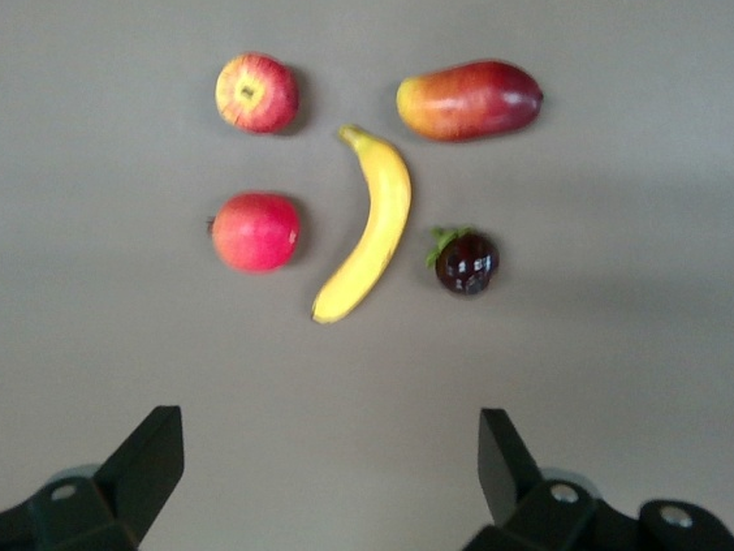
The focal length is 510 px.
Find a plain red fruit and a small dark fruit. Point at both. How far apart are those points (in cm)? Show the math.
Plain red fruit: at (255, 232), depth ≈ 44.9 cm
Small dark fruit: at (465, 259), depth ≈ 44.2 cm
Offset in the image plane ≈ 18.6 cm
Depth offset = 44.9 − 44.2 = 0.7 cm
Distance = √(offset in the image plane² + depth offset²) = √(18.6² + 0.7²) = 18.6 cm
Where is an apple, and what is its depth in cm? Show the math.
Pixel: (255, 94)
Edges: (215, 93), (298, 93)
Size in the image = 298 − 215 = 83 px
Real size ≈ 7.1 cm
Distance = focal length × real size / size in the image = 510 × 7.1 / 83 = 43.6 cm
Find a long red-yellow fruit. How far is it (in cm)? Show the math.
Pixel: (469, 99)
Edges: (399, 113), (540, 89)
Size in the image = √((540 − 399)² + (113 − 89)²) = 143 px
Real size ≈ 11.8 cm
Distance = focal length × real size / size in the image = 510 × 11.8 / 143 = 42.1 cm
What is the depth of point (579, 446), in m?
0.51
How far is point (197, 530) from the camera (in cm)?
60.0
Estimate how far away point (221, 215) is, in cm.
45.7
